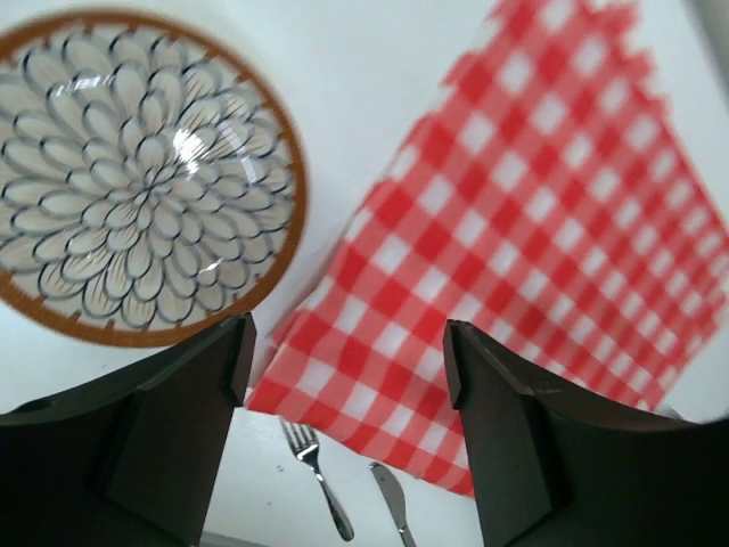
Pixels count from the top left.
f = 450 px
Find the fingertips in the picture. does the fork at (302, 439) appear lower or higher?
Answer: Lower
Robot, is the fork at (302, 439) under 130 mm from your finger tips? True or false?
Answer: False
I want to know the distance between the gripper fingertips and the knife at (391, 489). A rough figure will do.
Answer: roughly 407 mm
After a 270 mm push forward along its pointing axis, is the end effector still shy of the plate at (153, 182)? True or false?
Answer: False
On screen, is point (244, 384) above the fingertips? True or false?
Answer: False
